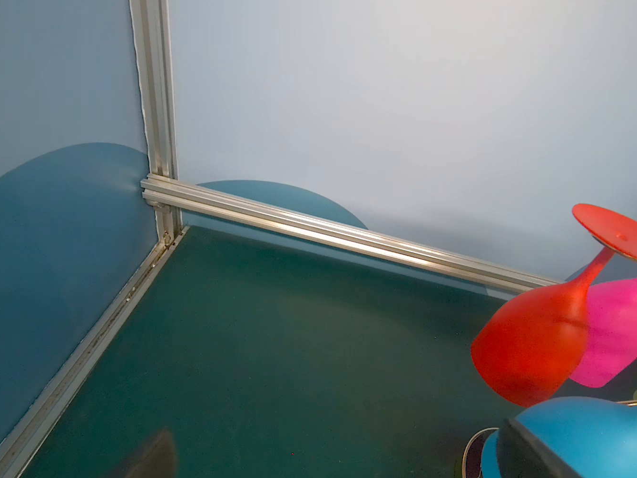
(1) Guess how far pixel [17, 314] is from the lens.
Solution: Approximately 337 mm
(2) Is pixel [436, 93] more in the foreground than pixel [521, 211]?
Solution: Yes
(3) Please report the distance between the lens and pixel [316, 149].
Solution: Approximately 515 mm
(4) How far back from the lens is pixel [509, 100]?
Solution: Approximately 442 mm
